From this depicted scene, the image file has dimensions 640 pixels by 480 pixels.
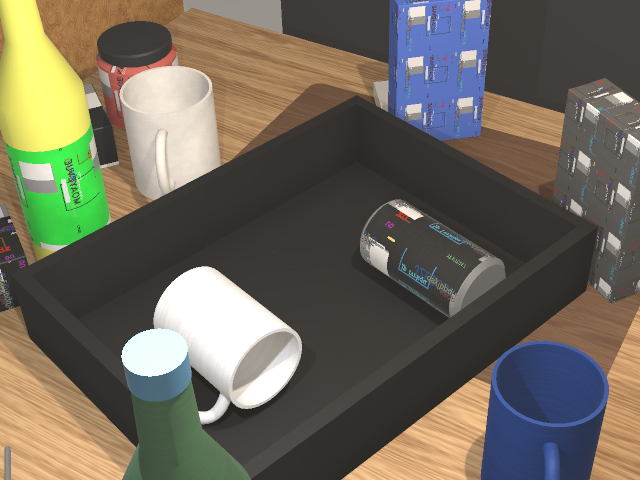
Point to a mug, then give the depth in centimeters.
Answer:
[227, 337], 77.6 centimeters

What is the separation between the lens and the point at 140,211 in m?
0.915

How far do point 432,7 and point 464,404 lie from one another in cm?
40.6

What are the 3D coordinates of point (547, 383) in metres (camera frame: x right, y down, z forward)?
(0.168, 0.106, 0.754)

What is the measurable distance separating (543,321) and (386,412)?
198mm

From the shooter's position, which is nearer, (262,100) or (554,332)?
(554,332)

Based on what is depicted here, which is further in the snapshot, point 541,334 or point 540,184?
point 540,184

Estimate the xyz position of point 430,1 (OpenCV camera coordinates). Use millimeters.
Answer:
(109, -235, 1008)

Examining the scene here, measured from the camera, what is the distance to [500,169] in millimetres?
1073

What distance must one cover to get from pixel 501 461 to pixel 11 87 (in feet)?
1.591

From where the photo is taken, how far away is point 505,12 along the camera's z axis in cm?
138.0

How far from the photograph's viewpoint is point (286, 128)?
1145 mm

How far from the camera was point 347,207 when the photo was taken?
1027 millimetres

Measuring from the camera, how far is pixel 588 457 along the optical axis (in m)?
0.708

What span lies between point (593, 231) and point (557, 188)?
7.2 centimetres

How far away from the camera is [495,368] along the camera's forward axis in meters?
0.712

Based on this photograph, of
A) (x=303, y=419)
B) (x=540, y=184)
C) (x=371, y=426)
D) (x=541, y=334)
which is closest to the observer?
(x=371, y=426)

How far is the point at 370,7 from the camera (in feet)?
4.914
